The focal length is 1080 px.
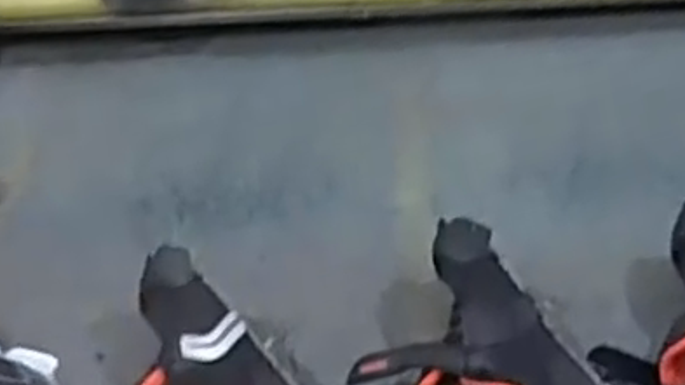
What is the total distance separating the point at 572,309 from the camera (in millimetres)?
814

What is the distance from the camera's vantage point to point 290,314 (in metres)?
0.824

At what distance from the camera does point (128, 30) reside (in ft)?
3.718

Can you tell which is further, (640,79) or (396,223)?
(640,79)

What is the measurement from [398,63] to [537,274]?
0.325m

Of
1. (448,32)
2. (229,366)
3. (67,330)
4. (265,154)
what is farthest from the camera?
(448,32)

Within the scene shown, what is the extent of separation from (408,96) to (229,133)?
17.5 centimetres

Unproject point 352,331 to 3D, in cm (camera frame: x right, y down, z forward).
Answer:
(0.8, 10.4, 80.1)

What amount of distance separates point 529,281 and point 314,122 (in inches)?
11.00

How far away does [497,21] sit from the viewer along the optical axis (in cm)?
115.7

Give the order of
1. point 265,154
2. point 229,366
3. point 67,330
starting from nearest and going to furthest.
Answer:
point 229,366 → point 67,330 → point 265,154

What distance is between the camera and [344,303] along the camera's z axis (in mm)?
829

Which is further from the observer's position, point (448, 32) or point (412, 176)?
point (448, 32)

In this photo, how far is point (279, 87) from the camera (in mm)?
1061

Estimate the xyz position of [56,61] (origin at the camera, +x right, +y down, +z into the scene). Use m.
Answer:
(-0.288, -0.132, 1.092)

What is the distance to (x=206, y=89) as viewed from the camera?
1.063 meters

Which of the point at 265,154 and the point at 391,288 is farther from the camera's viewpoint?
the point at 265,154

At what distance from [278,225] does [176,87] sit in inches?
9.21

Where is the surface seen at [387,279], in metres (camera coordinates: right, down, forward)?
(0.036, 0.068, 0.845)

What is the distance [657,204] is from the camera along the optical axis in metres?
0.900

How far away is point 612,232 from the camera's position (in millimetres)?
876

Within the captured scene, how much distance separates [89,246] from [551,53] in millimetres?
513

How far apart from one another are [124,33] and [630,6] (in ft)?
1.767
